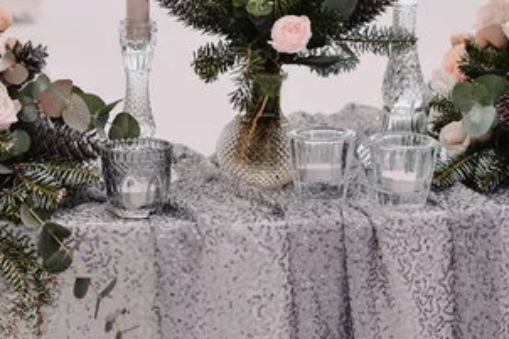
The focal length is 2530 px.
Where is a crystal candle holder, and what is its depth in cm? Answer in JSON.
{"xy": [405, 59], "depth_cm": 223.4}
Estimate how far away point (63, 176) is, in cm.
209.5
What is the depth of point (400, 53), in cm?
223.7
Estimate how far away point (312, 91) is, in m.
2.577
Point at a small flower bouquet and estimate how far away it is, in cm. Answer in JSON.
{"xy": [280, 26], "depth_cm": 210.3}
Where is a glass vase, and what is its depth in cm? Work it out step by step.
Pixel: (258, 137)
Opposite edges: (253, 186), (267, 75)
Span in pixels = sqrt((267 - 253)^2 + (186 - 75)^2) = 112 px
Real span ≈ 9.6 cm
Depth = focal length * real span / span in pixels = 2530 * 9.6 / 112 = 216.9 cm
